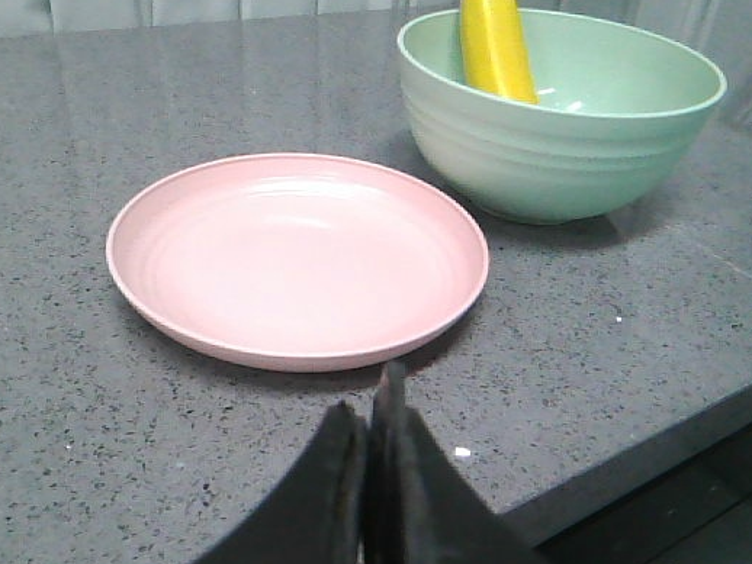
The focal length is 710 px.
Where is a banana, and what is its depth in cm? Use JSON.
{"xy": [495, 55], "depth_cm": 47.3}
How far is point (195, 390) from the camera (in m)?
0.314
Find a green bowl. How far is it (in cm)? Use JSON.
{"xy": [627, 96], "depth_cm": 50.2}
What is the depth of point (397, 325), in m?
0.352
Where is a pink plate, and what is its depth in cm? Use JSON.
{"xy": [272, 261], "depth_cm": 39.3}
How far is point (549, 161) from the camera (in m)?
0.382
